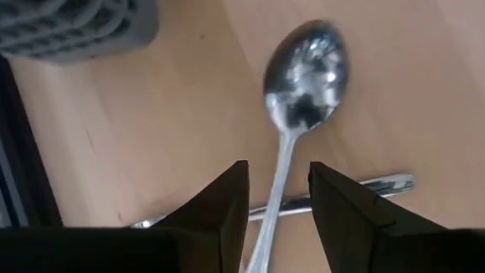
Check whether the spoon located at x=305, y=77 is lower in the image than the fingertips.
No
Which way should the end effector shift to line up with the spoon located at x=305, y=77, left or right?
Right
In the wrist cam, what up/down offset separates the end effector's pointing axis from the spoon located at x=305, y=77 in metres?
Up 0.033 meters
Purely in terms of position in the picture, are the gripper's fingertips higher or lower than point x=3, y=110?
Lower
